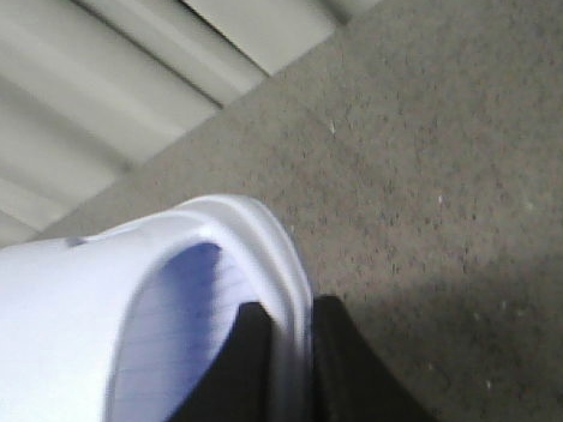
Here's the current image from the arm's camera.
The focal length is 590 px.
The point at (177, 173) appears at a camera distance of 25.8 in.
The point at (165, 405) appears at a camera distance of 5.9 in.
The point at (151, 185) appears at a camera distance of 27.0 in.
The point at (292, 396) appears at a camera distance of 3.9 in.
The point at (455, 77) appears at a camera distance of 16.5 in.
